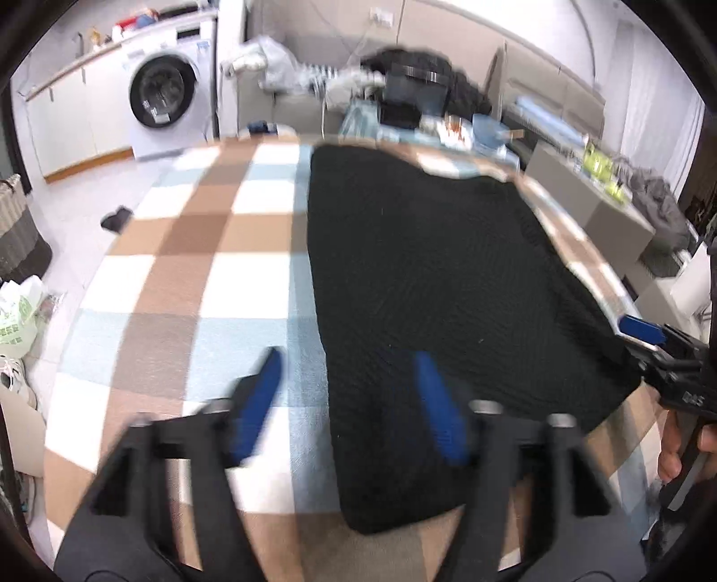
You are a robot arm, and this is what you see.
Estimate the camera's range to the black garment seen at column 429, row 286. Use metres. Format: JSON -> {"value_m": 0.189}
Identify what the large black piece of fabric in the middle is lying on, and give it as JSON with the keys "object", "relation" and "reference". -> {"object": "black fabric", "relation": "on", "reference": "checkered tablecloth"}
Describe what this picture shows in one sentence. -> A gripper with blue-padded fingers faces a black piece of clothing laid out on a checkered surface, with a washing machine and a cluttered sofa in the background.
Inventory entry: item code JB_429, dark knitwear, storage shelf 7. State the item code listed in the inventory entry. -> JB_429
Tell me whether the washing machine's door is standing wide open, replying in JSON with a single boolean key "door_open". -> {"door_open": false}
